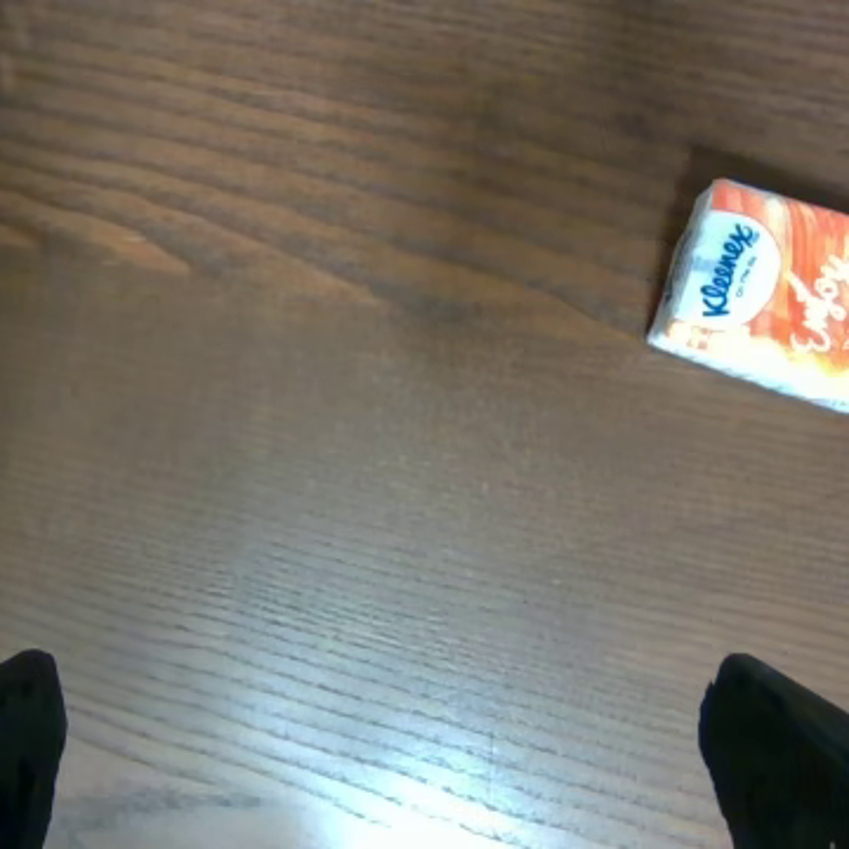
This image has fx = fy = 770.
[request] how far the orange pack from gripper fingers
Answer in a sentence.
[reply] That's about 0.200 m.
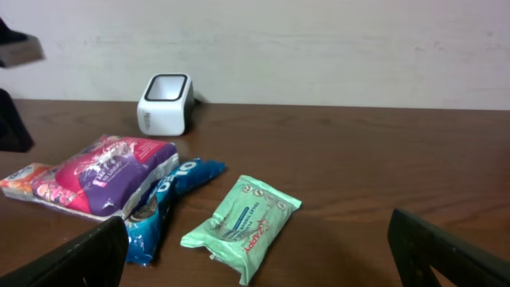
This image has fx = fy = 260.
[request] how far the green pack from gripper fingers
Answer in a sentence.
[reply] That's about 0.172 m.
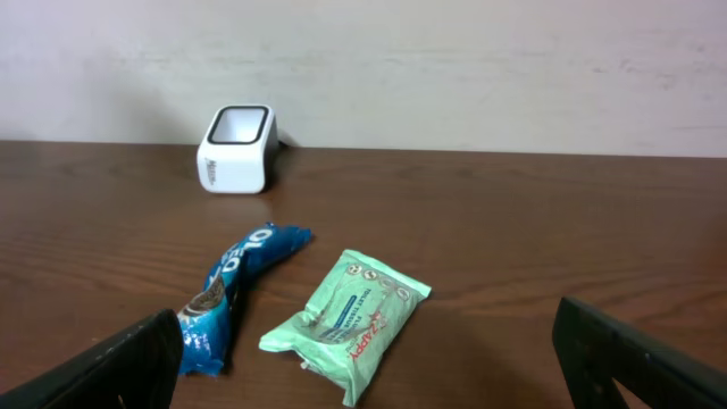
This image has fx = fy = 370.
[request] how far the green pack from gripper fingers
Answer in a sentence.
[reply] That's about 0.173 m.
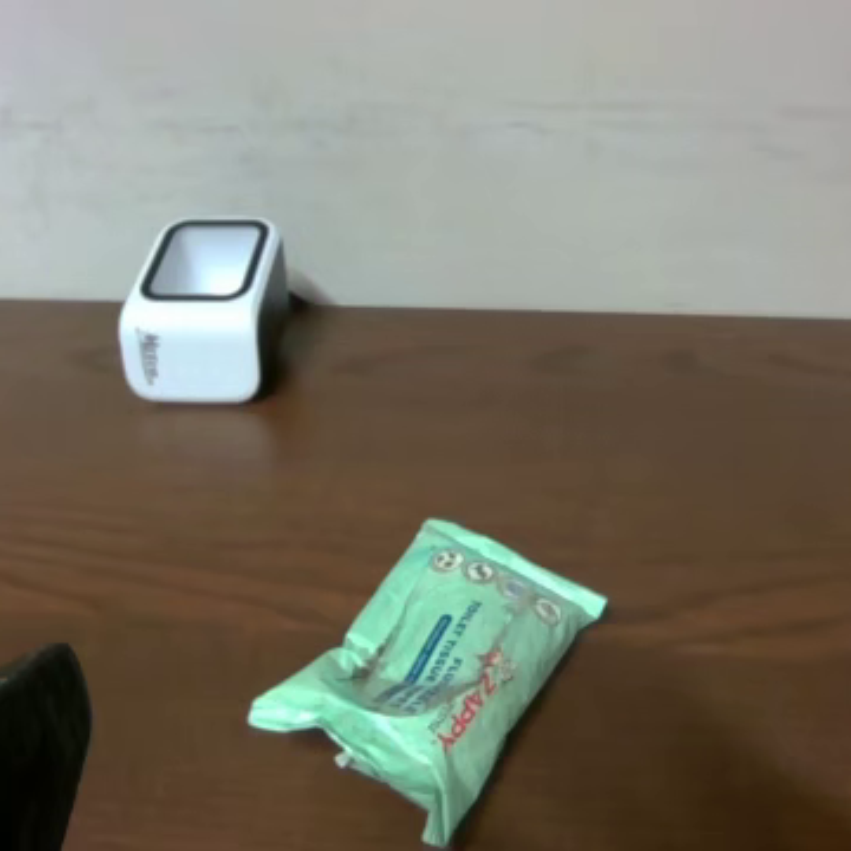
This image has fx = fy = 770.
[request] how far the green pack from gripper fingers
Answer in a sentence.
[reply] That's about 0.173 m.
